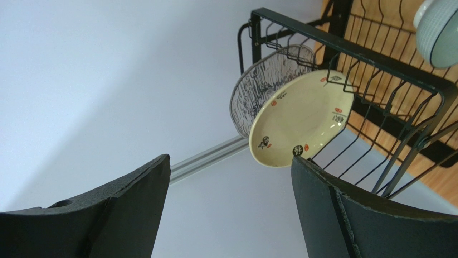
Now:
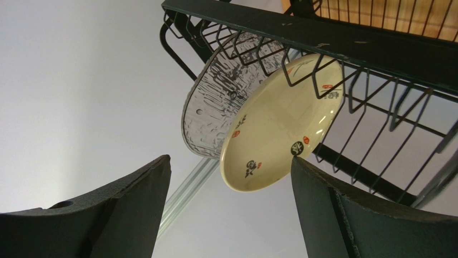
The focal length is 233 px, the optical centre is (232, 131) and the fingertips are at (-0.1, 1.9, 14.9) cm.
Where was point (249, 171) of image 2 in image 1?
[262, 144]
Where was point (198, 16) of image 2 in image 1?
[281, 24]
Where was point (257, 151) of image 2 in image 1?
[274, 132]
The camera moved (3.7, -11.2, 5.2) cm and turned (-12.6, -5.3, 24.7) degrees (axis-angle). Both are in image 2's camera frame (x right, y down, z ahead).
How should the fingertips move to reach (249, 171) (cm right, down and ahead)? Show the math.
Same point in image 1: (262, 144)
Lens distortion: small
Without the rotation = (262, 144) rotated by (12.6, 5.3, -24.7) degrees = (276, 75)
Disparity in y = 75 - 171 = -96 px
Pixels from centre = 75 - 131 = -56 px
Depth = (focal length × move down - pixels from centre × move ahead) / disparity = (233 × (-11.2) - (-56) × 5.2) / (-96) = (-2609.6 - (-291.2)) / (-96) = -2318.4 / (-96) = 24.2 cm
Right of the camera = (x - centre x) × depth / focal length = (249 - 232) × 24.2 / 233 = 1.8 cm
Down from the camera = (y - centre y) × depth / focal length = (171 - 131) × 24.2 / 233 = 4.2 cm
Offset = (right, down, depth) - fingertips = (1.8, 4.2, 24.2) - (-0.1, 1.9, 14.9) = (1.9, 2.3, 9.3) cm
Between the fingers? no
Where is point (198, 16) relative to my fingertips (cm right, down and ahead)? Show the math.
Same point in image 1: (281, 24)
Lens distortion: small
Without the rotation = (281, 24) rotated by (12.6, 5.3, -24.7) degrees = (242, -66)
Disparity in y = -66 - 16 = -82 px
Pixels from centre = -66 - 131 = -197 px
Depth = (focal length × move down - pixels from centre × move ahead) / disparity = (233 × (-11.2) - (-197) × 5.2) / (-82) = (-2609.6 - (-1024.4)) / (-82) = -1585.2 / (-82) = 19.3 cm
Right of the camera = (x - centre x) × depth / focal length = (198 - 232) × 19.3 / 233 = -2.8 cm
Down from the camera = (y - centre y) × depth / focal length = (16 - 131) × 19.3 / 233 = -9.5 cm
Offset = (right, down, depth) - fingertips = (-2.8, -9.5, 19.3) - (-0.1, 1.9, 14.9) = (-2.7, -11.4, 4.4) cm
Between the fingers? no
